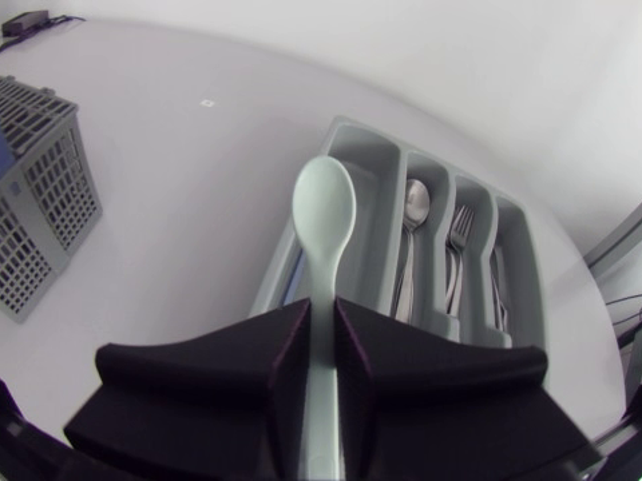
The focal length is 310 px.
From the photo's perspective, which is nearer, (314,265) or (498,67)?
(314,265)

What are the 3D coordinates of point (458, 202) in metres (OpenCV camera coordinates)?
(0.173, -0.047, 0.355)

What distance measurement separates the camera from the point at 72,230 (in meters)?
0.195

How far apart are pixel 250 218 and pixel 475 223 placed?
0.264m

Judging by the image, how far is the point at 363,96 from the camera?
0.517 m

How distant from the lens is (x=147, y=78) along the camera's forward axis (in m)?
0.384

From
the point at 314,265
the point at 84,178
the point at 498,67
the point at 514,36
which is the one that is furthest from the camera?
the point at 498,67

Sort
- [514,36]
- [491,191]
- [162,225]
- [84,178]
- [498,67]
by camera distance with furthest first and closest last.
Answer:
[498,67] → [514,36] → [491,191] → [162,225] → [84,178]

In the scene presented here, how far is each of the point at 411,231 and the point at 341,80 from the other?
37.5cm

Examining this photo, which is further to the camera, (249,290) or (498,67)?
(498,67)

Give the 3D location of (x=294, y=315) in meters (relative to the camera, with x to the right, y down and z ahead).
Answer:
(-0.007, 0.020, 0.080)

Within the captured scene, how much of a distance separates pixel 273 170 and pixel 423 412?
12.61 inches

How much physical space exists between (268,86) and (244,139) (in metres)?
0.162

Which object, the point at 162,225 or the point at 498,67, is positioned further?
the point at 498,67

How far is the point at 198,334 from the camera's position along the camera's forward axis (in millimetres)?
211

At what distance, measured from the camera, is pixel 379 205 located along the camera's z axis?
12.69 inches

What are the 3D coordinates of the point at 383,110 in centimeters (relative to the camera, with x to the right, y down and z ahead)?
(11.2, -23.4, 50.5)

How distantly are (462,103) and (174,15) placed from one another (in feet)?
2.291

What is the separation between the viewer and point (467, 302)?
29.3 cm

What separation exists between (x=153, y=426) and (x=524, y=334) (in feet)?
1.113

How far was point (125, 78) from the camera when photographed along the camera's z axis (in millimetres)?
372

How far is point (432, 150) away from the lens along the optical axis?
471 millimetres

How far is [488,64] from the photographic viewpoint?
456 millimetres
